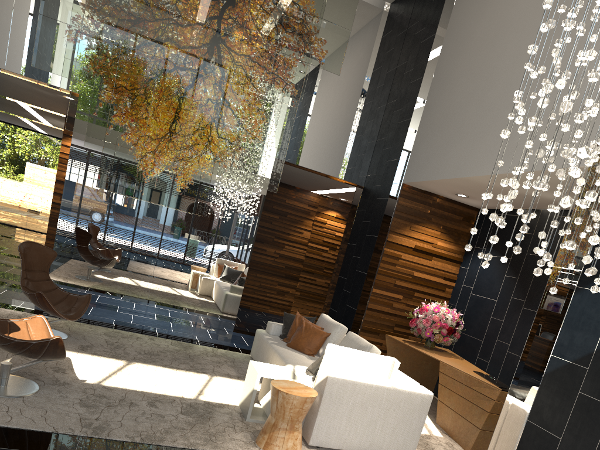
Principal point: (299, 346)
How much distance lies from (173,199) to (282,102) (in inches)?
76.3

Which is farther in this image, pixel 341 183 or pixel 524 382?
pixel 341 183

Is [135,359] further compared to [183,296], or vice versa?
[183,296]

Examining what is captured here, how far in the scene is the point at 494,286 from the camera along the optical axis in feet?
22.1

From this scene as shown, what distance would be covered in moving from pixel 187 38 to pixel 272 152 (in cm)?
166

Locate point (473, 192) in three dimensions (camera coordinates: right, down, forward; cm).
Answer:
(216, -192, 630)

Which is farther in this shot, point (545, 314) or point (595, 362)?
point (545, 314)

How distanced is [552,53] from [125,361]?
4.43 m

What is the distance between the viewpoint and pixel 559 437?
3785 millimetres

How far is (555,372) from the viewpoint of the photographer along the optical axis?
155 inches

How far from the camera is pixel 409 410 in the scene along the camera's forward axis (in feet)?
14.5

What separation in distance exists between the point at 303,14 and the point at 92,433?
589 cm

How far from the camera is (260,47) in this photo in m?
6.45

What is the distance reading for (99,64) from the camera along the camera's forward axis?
19.8 ft

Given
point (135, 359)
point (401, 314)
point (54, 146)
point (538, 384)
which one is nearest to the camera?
point (538, 384)

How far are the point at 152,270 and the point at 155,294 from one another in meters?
0.37

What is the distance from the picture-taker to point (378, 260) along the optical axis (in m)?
7.23

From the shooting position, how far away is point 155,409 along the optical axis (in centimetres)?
421

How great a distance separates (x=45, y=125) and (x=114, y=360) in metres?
9.66

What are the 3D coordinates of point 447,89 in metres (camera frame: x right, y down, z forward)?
(1.84, -3.21, 6.30)

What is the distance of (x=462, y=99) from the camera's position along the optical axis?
593 centimetres

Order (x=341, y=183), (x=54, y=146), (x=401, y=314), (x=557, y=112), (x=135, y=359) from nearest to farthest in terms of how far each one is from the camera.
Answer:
(x=557, y=112)
(x=135, y=359)
(x=401, y=314)
(x=341, y=183)
(x=54, y=146)

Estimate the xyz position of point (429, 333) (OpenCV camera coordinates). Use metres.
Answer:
(1.69, -0.17, 6.59)
